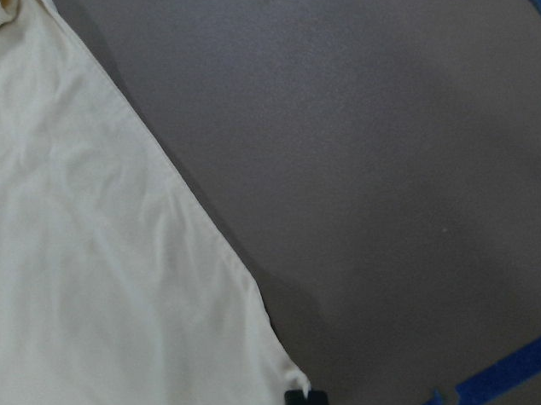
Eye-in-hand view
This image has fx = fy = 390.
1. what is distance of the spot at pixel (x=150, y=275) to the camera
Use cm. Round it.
19 cm.
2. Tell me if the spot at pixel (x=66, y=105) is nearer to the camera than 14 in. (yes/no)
Yes.
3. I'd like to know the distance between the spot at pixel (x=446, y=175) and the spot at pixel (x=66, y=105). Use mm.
Around 195 mm.
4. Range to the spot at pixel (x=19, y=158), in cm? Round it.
It's roughly 22 cm from the lens.
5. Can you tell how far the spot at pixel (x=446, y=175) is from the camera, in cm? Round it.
Its depth is about 17 cm.
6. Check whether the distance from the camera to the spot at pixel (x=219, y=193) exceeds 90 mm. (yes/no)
Yes.
